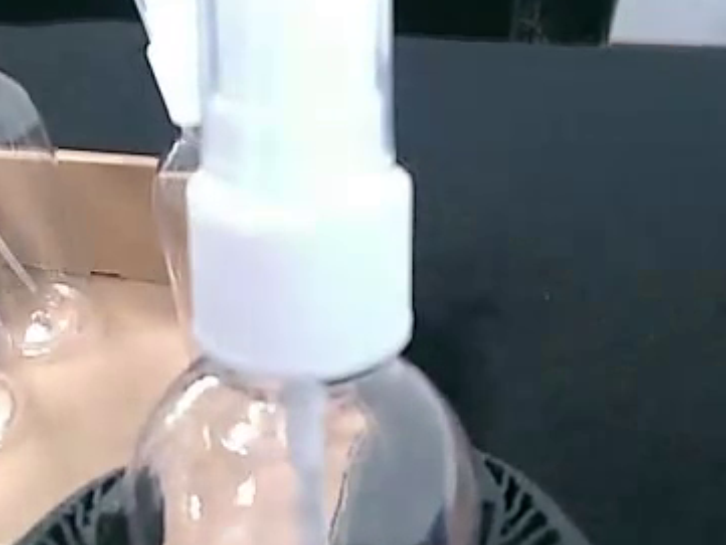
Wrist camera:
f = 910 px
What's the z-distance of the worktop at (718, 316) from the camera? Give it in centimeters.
~30 centimeters
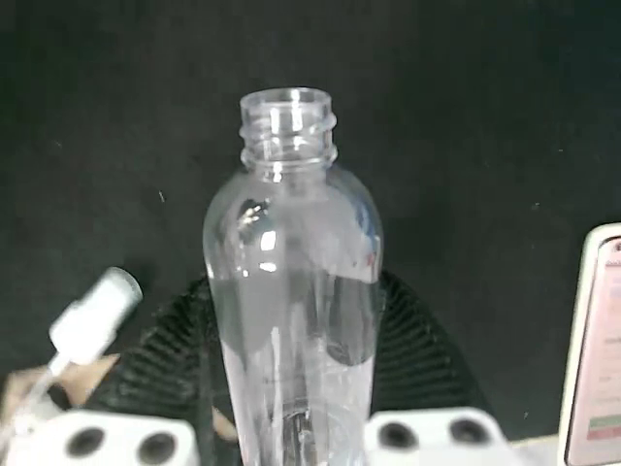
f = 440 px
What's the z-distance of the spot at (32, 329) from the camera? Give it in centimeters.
~22 centimeters
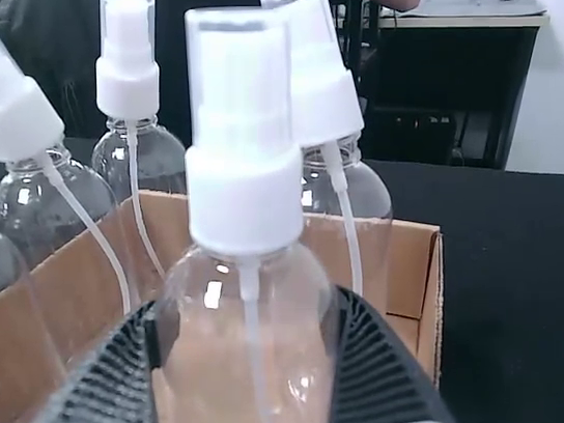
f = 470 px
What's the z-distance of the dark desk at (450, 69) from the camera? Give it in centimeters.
~184 centimeters
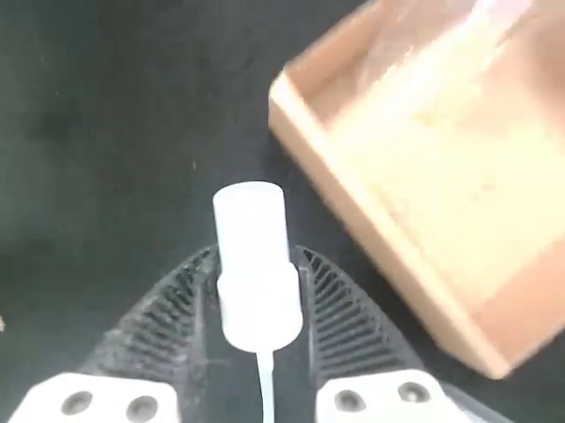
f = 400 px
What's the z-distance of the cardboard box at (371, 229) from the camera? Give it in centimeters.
~18 centimeters
